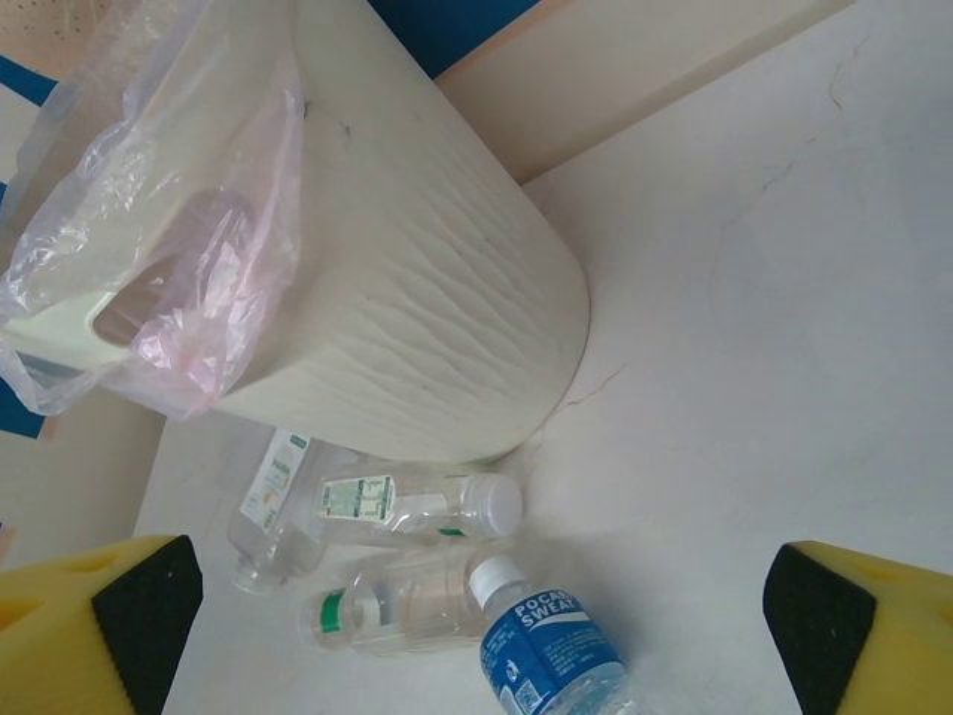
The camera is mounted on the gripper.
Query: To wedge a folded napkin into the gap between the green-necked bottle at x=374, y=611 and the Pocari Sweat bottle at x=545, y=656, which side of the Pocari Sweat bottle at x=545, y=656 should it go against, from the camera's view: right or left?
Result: left
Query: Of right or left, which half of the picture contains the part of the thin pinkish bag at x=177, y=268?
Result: left
